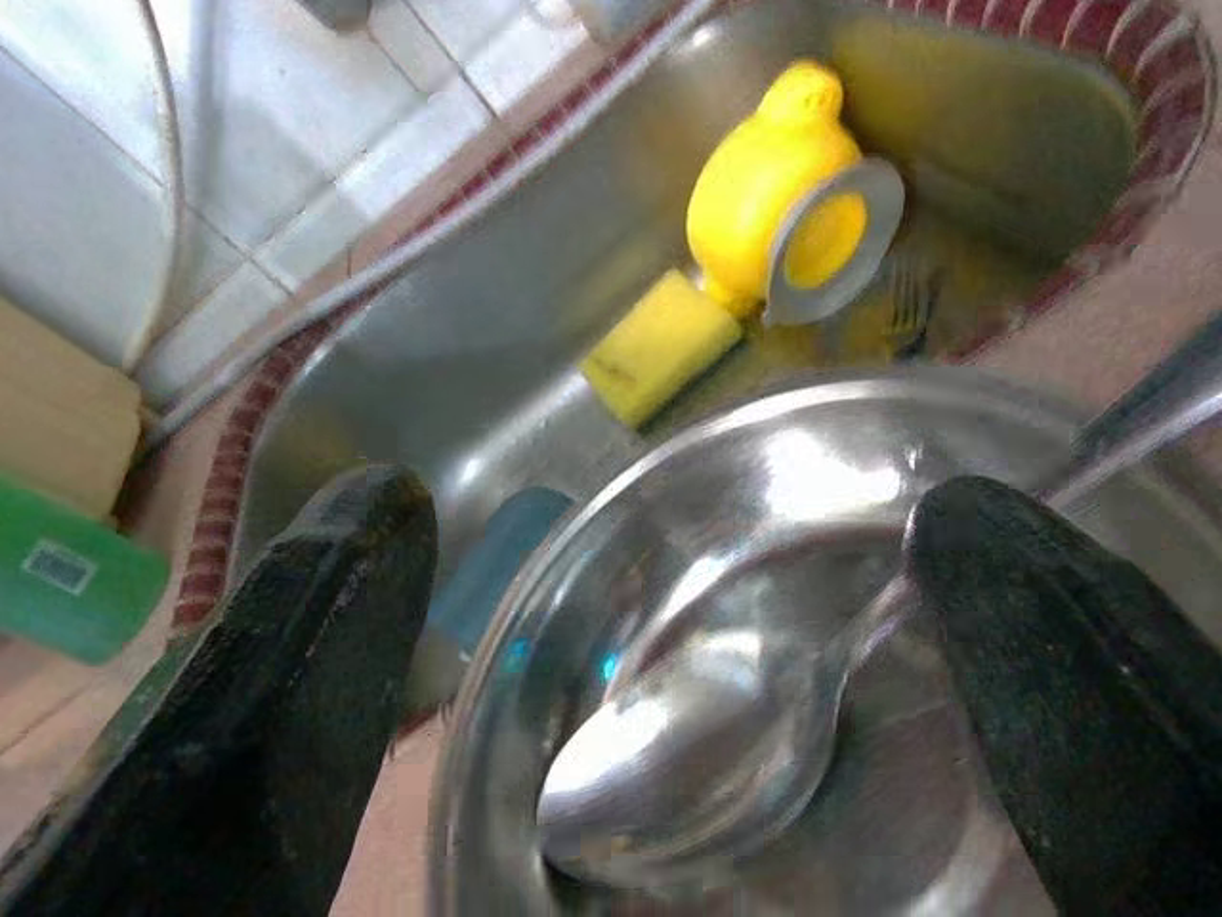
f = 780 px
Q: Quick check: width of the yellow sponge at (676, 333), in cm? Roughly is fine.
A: 9 cm
